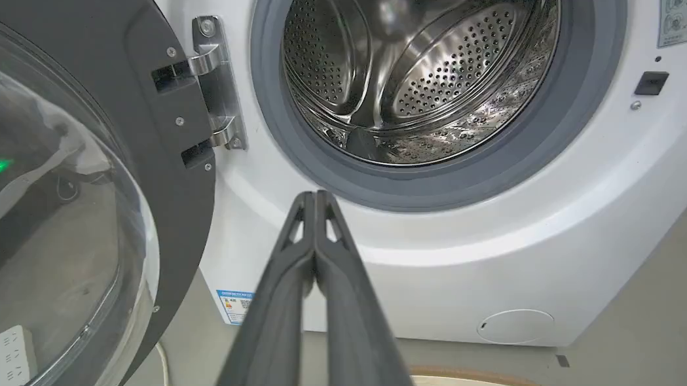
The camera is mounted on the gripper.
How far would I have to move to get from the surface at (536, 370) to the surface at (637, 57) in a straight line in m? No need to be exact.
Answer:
About 0.51 m
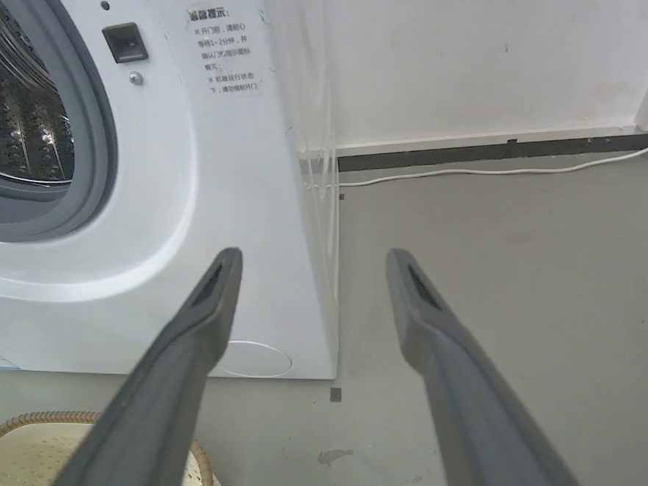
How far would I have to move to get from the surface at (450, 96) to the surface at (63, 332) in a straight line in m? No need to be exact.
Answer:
About 0.80 m
